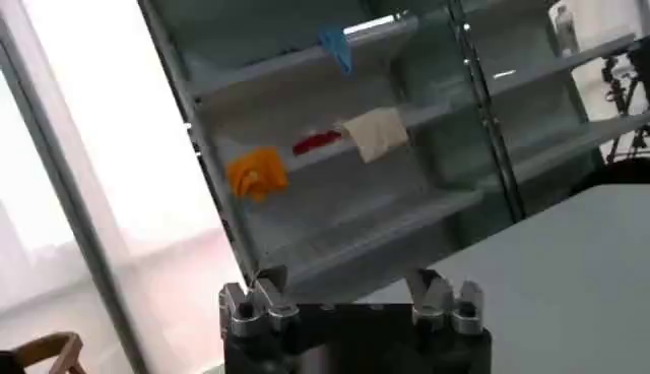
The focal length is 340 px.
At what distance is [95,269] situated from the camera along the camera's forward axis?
1.543 metres

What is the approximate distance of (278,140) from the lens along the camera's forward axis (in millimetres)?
1508

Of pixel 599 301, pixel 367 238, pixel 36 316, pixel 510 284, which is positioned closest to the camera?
pixel 599 301

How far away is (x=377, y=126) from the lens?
1.190 meters

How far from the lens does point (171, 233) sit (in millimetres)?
1605

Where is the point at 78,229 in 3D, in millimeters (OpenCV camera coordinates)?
(-1143, 176, 1534)

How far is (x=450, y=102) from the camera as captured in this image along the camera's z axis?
50.61 inches

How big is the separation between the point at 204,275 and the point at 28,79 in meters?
1.183

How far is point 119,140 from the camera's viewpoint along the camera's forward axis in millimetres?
1562

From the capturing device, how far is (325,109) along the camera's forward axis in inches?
61.06

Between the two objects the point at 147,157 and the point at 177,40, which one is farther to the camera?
the point at 147,157

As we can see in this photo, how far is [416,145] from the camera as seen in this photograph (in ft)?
5.264

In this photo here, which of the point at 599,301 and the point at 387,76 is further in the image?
the point at 387,76

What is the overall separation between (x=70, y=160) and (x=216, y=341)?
110.1cm

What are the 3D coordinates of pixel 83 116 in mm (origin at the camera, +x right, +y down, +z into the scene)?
(-1122, -345, 1537)

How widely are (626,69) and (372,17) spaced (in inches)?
56.44

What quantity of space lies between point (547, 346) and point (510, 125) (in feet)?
5.357

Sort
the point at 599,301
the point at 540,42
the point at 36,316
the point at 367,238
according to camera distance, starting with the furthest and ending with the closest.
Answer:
1. the point at 540,42
2. the point at 36,316
3. the point at 367,238
4. the point at 599,301

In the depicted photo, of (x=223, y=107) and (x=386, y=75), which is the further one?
(x=386, y=75)

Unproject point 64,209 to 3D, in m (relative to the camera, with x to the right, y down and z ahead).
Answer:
(-1.199, 0.086, 1.522)

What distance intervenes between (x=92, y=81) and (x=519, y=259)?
1.821 meters

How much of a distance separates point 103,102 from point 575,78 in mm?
2458

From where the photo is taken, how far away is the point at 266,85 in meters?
1.272
